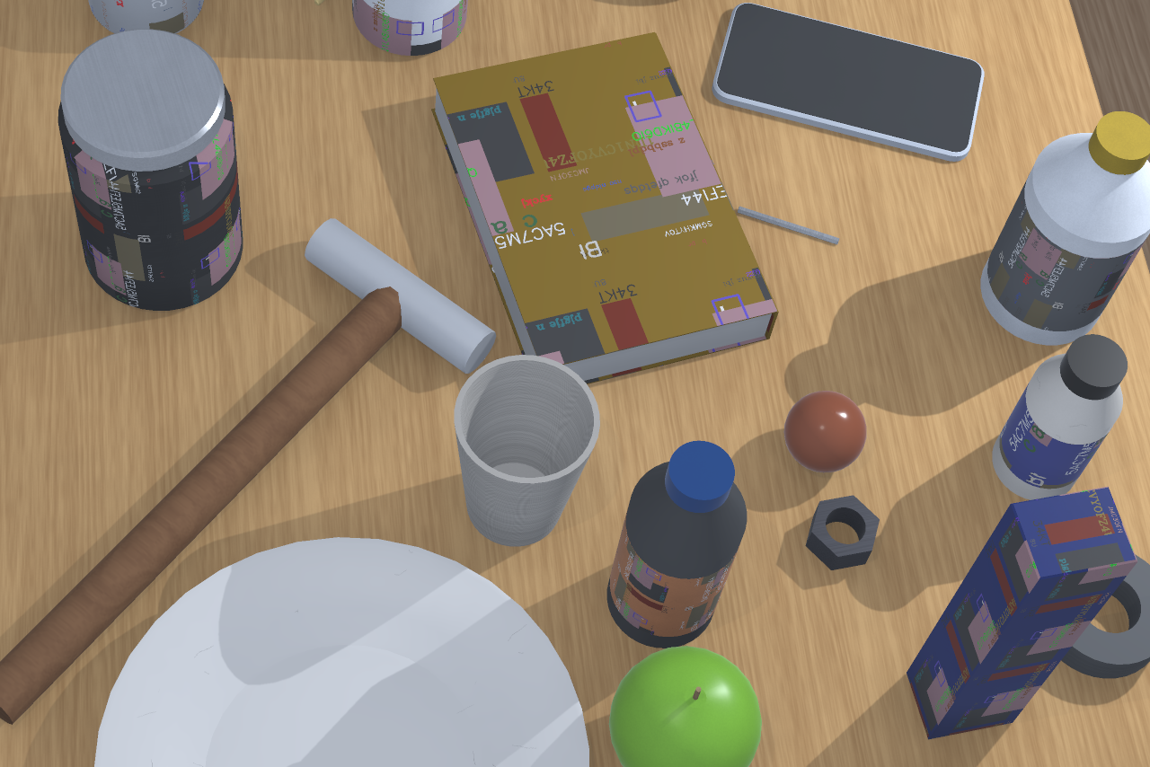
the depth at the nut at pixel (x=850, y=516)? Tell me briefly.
Around 108.7 cm.
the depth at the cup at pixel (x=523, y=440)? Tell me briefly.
Around 107.3 cm.
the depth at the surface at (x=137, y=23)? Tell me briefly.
Around 118.8 cm.
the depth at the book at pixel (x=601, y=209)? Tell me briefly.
Around 114.2 cm.
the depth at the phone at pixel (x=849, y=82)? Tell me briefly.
Around 122.9 cm.
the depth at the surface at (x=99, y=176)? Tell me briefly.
Around 101.3 cm.
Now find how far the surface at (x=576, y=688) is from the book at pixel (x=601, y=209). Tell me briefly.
About 26.7 cm apart.
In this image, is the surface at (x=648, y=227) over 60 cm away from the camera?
Yes.
